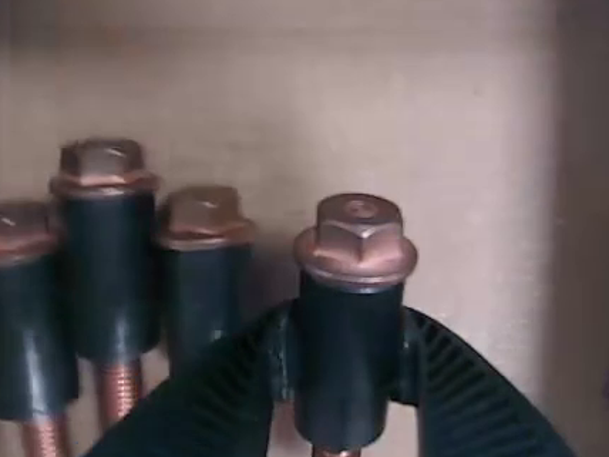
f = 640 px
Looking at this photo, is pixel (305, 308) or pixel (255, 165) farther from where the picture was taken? pixel (255, 165)
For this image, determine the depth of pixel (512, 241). 0.144 m
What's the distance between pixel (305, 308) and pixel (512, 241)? 0.055 m
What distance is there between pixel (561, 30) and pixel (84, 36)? 0.101 m
